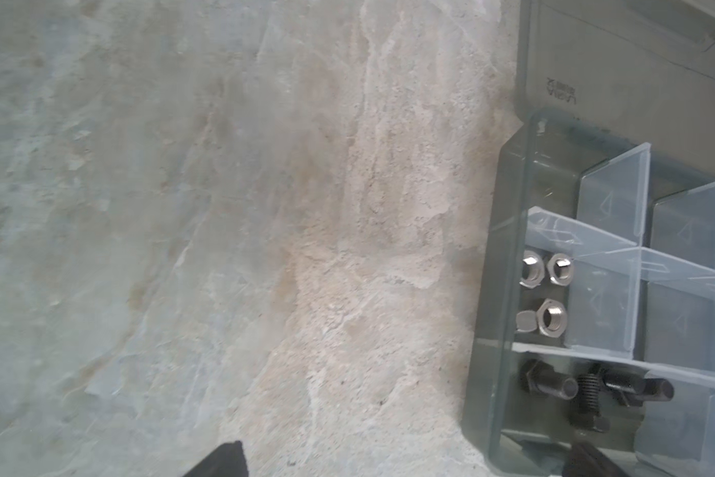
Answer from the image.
Is the tool tip left of the lid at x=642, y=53?
Yes.
Fingertips to the silver nut at x=560, y=262: how far? No need to be exact.
About 0.20 m.
If the hand keeps moving straight where it points, how far until the fingertips are level with the lid? No need to be exact.
About 0.29 m.
